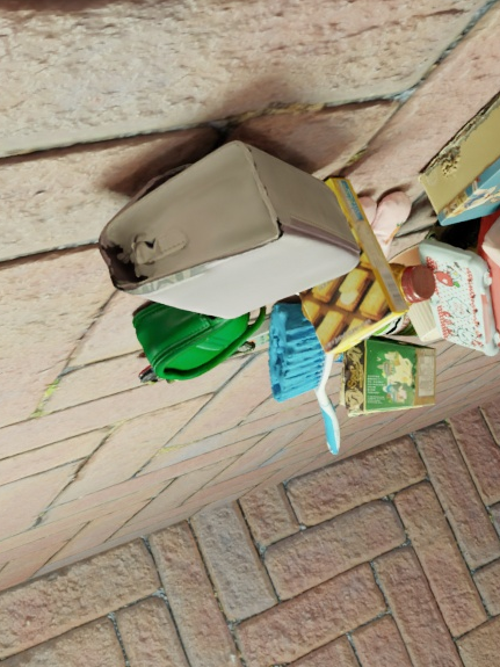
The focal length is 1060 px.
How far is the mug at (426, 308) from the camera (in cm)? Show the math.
Edges: (405, 248), (453, 340)
Actual size across the view ≈ 13.1 cm
Size in the image = √((453 − 405)² + (340 − 248)²) = 104 px
Depth = focal length × actual size / size in the image = 1060 × 13.1 / 104 = 133.5 cm
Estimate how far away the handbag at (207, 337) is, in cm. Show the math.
Edges: (133, 314), (263, 324)
Actual size across the view ≈ 13.7 cm
Size in the image = √((263 − 133)² + (324 − 314)²) = 130 px
Depth = focal length × actual size / size in the image = 1060 × 13.7 / 130 = 111.7 cm
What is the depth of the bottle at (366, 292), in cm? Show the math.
Edges: (302, 308), (432, 273)
Actual size across the view ≈ 15.2 cm
Size in the image = √((432 − 302)² + (308 − 273)²) = 135 px
Depth = focal length × actual size / size in the image = 1060 × 15.2 / 135 = 119.3 cm
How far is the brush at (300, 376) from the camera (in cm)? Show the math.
Edges: (278, 302), (335, 454)
Actual size across the view ≈ 21.3 cm
Size in the image = √((335 − 278)² + (454 − 302)²) = 162 px
Depth = focal length × actual size / size in the image = 1060 × 21.3 / 162 = 139.4 cm
